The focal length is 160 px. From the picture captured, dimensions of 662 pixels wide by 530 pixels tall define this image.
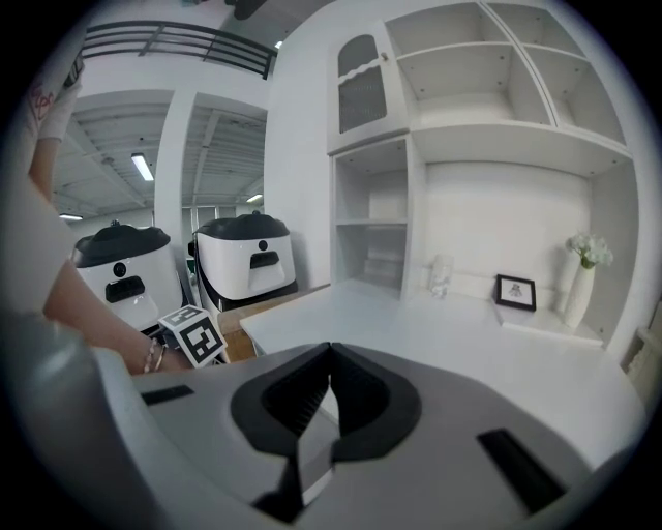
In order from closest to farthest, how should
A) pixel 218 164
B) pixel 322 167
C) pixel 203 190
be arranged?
pixel 322 167 < pixel 218 164 < pixel 203 190

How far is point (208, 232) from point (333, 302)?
68.6cm

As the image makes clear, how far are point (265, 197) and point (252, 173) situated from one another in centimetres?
293.9

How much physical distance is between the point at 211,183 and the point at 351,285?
5.072 m

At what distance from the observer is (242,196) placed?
445.9 cm

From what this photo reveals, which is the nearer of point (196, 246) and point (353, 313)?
point (353, 313)

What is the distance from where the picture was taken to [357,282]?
25.28 inches

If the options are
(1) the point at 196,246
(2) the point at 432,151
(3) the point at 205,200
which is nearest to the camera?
(2) the point at 432,151

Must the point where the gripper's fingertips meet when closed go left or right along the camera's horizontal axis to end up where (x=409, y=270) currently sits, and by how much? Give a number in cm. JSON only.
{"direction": "right", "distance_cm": 21.7}

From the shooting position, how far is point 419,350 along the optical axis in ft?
0.870

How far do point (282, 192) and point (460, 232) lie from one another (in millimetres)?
1250

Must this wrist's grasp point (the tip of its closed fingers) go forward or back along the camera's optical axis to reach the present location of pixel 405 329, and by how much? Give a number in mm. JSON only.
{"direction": "forward", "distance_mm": 225}

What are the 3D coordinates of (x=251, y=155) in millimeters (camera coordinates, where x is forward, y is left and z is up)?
(2531, 1648, 2218)

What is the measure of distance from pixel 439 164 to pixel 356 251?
49.4 centimetres

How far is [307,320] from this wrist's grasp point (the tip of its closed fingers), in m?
0.293

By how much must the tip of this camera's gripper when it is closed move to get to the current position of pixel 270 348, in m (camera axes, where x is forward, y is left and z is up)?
(0.173, 0.121, -0.113)

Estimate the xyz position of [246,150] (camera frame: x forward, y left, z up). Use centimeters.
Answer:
(229.0, 162.8, 215.8)

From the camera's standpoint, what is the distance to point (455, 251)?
0.496 m

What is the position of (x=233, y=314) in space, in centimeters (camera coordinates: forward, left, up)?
(52.6, 38.8, -18.5)

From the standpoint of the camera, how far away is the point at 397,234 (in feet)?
2.120

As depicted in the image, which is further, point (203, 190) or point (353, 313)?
point (203, 190)

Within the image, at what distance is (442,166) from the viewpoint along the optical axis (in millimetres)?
462

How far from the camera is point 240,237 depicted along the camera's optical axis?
665mm

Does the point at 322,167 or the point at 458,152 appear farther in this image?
the point at 322,167

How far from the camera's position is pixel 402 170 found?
22.20 inches

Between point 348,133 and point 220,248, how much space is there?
0.702 meters

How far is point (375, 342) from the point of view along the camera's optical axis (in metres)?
0.299
